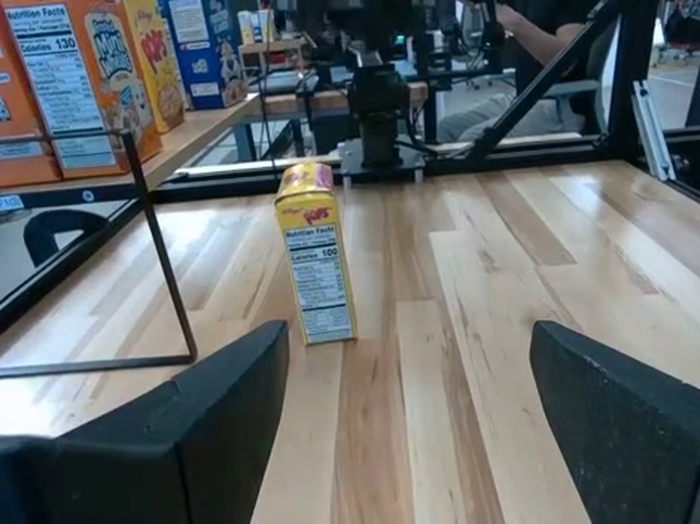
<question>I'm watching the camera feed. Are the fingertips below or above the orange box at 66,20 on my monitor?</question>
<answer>The fingertips appear below the orange box at 66,20 in the picture.</answer>
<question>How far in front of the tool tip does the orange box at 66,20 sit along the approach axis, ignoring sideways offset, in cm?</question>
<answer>Roughly 21.7 centimetres ahead of the tips.</answer>
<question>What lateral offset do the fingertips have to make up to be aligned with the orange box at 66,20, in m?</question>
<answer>It's 0.192 metres to the left.</answer>
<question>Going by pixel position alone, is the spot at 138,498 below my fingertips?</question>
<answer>Yes.</answer>
